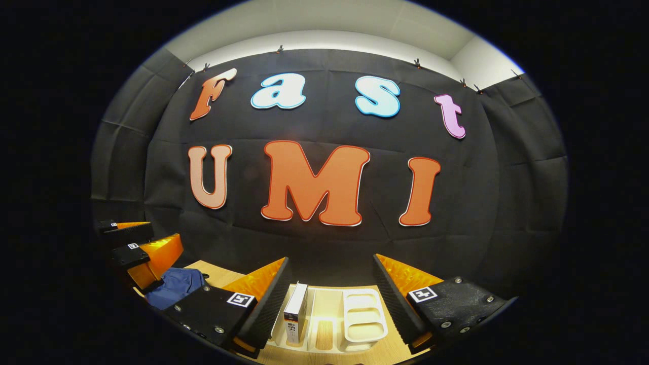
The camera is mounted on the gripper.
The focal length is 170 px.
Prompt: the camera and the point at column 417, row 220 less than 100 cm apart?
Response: yep

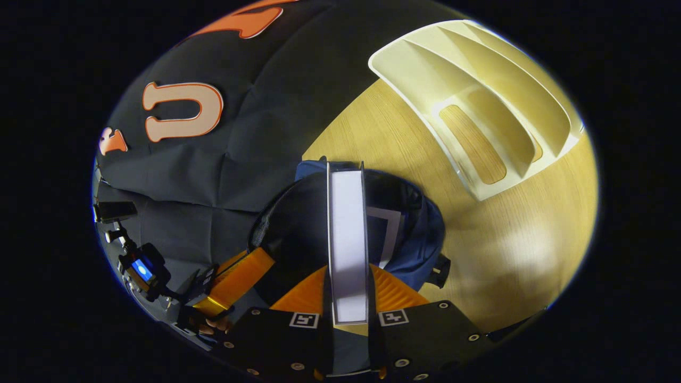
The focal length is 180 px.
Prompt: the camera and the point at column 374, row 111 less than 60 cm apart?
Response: yep

